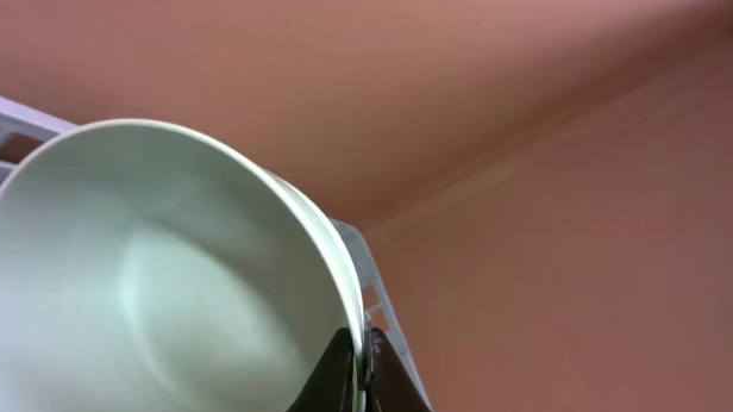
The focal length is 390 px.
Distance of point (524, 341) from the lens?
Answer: Around 51.2 cm
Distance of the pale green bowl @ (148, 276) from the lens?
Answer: Around 14.0 cm
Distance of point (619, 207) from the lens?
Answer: Around 50.2 cm
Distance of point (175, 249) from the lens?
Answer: Around 13.9 cm
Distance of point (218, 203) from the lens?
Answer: Around 12.8 cm
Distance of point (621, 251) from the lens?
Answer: Around 49.1 cm
